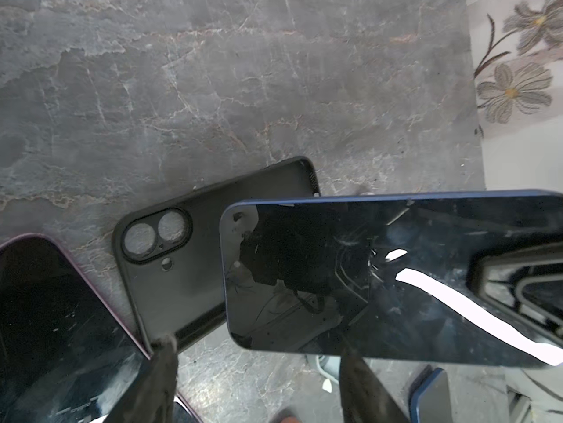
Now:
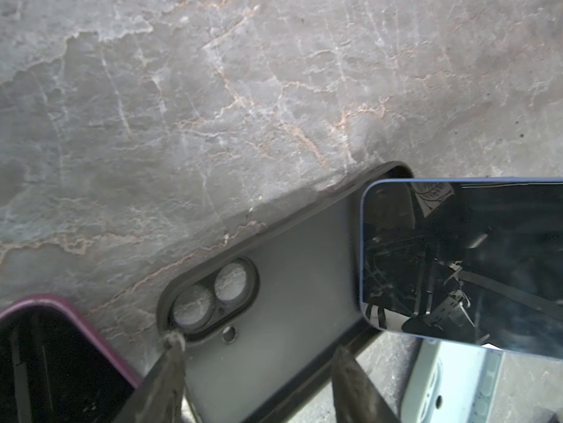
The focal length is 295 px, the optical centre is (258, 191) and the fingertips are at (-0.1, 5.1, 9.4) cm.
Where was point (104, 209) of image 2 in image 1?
[83, 176]
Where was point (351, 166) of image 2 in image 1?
[271, 162]
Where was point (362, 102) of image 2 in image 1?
[281, 117]
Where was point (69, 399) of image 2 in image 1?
[56, 307]
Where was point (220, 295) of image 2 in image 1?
[162, 235]
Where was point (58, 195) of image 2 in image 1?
[49, 163]
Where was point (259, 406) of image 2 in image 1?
[187, 322]
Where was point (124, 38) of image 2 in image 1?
[103, 55]
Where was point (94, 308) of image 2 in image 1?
[72, 249]
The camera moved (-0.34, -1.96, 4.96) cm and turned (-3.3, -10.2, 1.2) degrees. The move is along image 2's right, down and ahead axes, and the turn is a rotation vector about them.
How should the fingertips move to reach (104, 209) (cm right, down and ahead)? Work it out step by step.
Match in image 1: (83, 176)
Lens distortion: small
Corrected for the turn = (83, 176) rotated by (3.3, 10.2, -1.2) degrees = (147, 164)
Parallax in y = 164 - 209 = -45 px
Pixels from centre = 164 - 191 = -27 px
Depth = (focal length · move down - pixels from centre · move ahead) / parallax = (295 · (-1.96) - (-27) · 4.96) / (-45) = (-578.2 - (-133.92)) / (-45) = -444.28 / (-45) = 9.9 cm
Right of the camera = (x - centre x) · depth / focal length = (104 - 258) · 9.9 / 295 = -5.2 cm
Down from the camera = (y - centre y) · depth / focal length = (209 - 191) · 9.9 / 295 = 0.6 cm
From the fingertips = (right, down, depth) - fingertips = (-5.2, 0.6, 9.9) - (-0.1, 5.1, 9.4) = (-5.1, -4.5, 0.5) cm
Between the fingers? no
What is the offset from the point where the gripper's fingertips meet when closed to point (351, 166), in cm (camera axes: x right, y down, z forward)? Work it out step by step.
Match in image 1: (271, 162)
Lens distortion: small
Corrected for the turn = (271, 162) rotated by (3.3, 10.2, -1.2) degrees = (324, 143)
Parallax in x = 324 - 351 = -27 px
Pixels from centre = 324 - 258 = 66 px
Depth = (focal length · move right - pixels from centre · move ahead) / parallax = (295 · (-0.34) - 66 · 4.96) / (-27) = (-100.3 - 327.36) / (-27) = -427.66 / (-27) = 15.8 cm
Right of the camera = (x - centre x) · depth / focal length = (351 - 258) · 15.8 / 295 = 5.0 cm
Down from the camera = (y - centre y) · depth / focal length = (166 - 191) · 15.8 / 295 = -1.3 cm
From the fingertips = (right, down, depth) - fingertips = (5.0, -1.3, 15.8) - (-0.1, 5.1, 9.4) = (5.1, -6.4, 6.4) cm
Between the fingers? no
